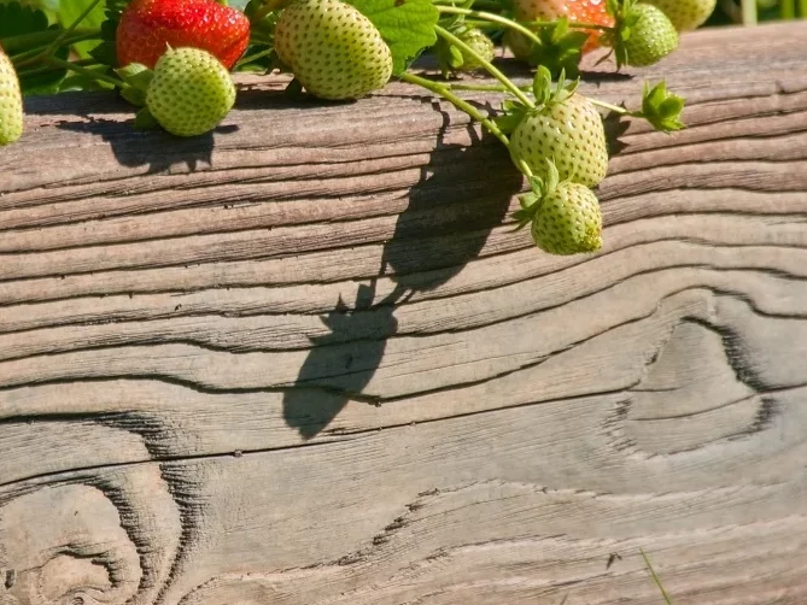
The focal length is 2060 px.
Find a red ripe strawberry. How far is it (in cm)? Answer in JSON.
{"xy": [179, 27], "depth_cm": 46.3}
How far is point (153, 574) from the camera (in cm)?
44.7
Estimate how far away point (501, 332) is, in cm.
47.2
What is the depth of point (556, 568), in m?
0.48
